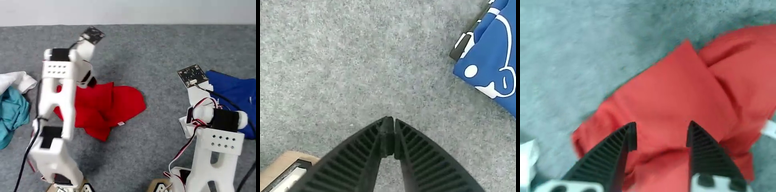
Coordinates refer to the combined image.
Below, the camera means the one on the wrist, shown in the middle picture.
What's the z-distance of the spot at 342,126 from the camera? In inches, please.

10.0 in

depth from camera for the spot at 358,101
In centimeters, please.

24.9 cm

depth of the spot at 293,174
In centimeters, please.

25.8 cm

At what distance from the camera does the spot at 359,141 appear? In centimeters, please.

11.4 cm

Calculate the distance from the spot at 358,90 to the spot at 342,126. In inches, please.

1.6 in

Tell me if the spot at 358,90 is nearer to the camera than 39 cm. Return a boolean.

True

